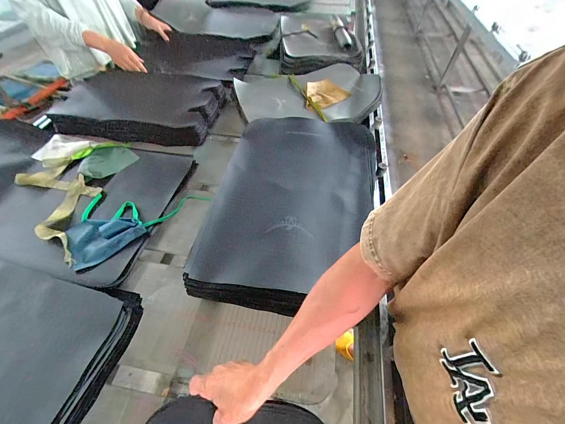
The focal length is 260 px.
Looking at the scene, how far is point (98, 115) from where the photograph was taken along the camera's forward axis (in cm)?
77.9

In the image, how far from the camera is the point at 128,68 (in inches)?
40.17

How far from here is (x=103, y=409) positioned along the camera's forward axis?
1.340ft

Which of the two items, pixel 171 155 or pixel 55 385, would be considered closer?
pixel 55 385

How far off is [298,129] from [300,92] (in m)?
0.32

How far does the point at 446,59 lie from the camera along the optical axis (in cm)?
218.7

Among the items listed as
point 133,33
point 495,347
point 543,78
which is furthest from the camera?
point 133,33

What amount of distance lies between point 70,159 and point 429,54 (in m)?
2.53

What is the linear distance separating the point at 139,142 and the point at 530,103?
896 mm

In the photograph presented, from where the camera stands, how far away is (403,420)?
402 millimetres

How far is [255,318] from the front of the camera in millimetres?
495

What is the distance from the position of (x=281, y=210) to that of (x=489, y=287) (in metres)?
0.37

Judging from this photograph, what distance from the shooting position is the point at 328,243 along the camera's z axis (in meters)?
0.49

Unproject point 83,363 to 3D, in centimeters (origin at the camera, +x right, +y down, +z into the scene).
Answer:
(-30.7, 23.5, 40.5)

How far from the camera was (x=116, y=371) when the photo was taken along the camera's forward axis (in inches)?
17.40

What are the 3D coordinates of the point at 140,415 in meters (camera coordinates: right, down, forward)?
(-0.220, 0.315, 0.406)

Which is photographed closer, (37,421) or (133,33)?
(37,421)

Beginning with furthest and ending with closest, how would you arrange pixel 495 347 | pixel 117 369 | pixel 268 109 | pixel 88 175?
pixel 268 109
pixel 88 175
pixel 117 369
pixel 495 347

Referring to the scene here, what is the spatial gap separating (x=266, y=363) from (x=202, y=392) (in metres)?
0.11

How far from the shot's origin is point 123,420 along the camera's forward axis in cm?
40.1

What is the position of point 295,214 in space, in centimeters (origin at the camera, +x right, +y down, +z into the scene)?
(2.6, 0.6, 52.4)

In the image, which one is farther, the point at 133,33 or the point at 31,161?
the point at 133,33

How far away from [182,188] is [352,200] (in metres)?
0.46
